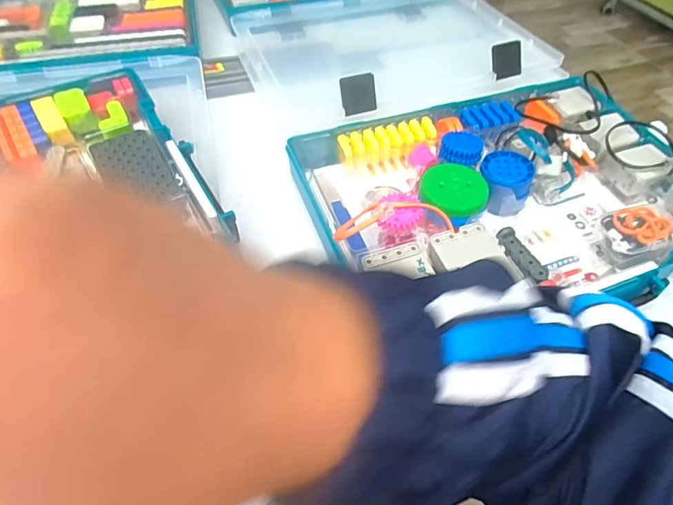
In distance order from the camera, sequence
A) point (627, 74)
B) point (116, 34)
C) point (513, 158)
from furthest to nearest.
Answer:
point (627, 74)
point (116, 34)
point (513, 158)

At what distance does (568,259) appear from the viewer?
0.387 metres

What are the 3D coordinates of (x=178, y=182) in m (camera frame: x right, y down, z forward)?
(-0.134, -0.060, 0.403)

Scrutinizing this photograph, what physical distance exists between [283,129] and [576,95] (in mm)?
328

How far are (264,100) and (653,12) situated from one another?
2218mm

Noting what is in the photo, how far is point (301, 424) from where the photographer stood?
108mm

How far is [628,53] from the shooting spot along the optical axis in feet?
5.793

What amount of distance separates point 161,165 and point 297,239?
0.133m

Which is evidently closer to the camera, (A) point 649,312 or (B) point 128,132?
(B) point 128,132

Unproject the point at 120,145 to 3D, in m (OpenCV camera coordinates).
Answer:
(-0.192, -0.097, 0.426)

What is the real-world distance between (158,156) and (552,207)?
1.214 feet

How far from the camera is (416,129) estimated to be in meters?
0.448

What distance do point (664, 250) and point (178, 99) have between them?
0.497m

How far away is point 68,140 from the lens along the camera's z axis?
42.9 centimetres

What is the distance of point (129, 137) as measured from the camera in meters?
0.432

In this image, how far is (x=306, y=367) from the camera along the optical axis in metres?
0.111

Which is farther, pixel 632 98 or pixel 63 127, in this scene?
pixel 632 98

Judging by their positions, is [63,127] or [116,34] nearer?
[63,127]

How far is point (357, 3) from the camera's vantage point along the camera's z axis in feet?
2.186

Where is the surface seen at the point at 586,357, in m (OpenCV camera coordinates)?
(0.114, 0.048, 0.199)

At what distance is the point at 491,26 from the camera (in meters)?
0.627

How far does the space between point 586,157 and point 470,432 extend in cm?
39.5

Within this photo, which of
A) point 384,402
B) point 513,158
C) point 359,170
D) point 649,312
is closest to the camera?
point 384,402
